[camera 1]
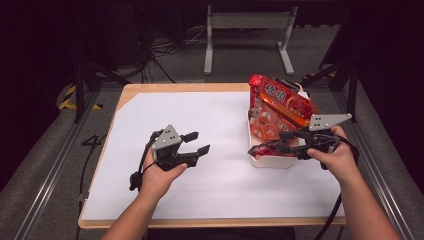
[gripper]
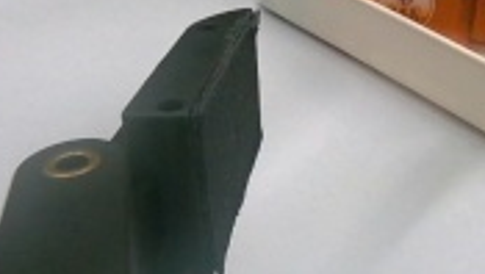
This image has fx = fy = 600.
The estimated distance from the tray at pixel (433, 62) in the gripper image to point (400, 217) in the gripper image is 81 mm.
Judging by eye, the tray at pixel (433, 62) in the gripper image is 291 mm from the camera.
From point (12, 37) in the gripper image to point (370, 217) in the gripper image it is 235 mm.
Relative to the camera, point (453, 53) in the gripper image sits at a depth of 275 mm.
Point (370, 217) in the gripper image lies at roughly 271 mm from the camera.
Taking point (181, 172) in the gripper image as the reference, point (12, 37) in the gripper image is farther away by 295 mm.
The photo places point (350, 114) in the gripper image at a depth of 317 mm.
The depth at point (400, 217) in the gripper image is 269 mm.
